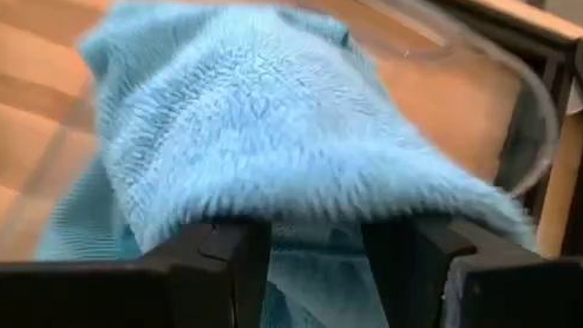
Could you estimate how far the teal towel at (x=276, y=128) is from the camera in centimetres? Roughly is fine. Answer: 9 centimetres.
What's the left-right and up-down distance between where the gripper is pointing and the teal towel at (x=276, y=128) in centimetres? Roughly is fine. Answer: 1 centimetre left / 2 centimetres up.
